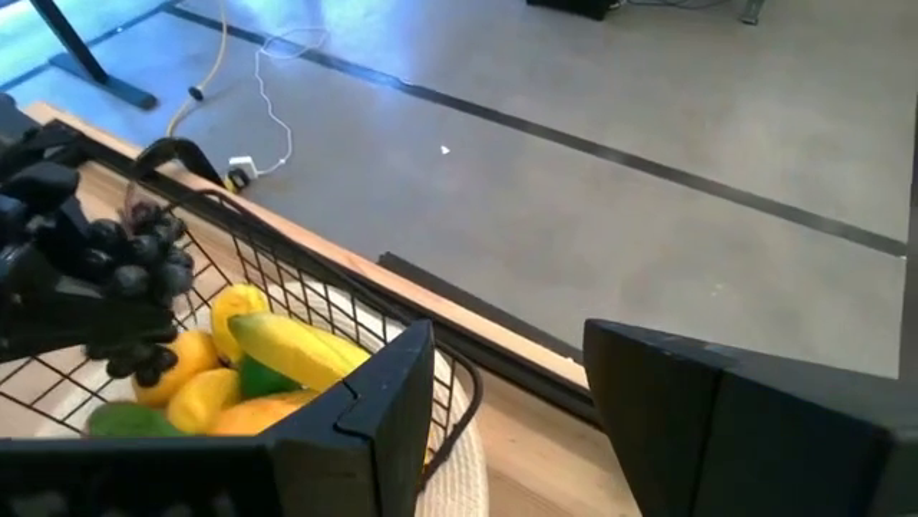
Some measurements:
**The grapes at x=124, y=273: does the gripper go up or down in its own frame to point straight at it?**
It's down in the gripper's frame.

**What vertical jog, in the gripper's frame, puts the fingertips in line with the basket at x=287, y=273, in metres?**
Go 0.120 metres down.

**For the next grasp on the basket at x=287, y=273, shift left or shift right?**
Pretty sure it's left.

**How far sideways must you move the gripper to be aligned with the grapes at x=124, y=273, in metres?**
Best guess: 0.212 metres to the left.

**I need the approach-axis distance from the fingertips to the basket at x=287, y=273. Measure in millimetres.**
333 millimetres.

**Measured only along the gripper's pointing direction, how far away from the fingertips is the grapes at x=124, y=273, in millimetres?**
Looks like 152 millimetres.

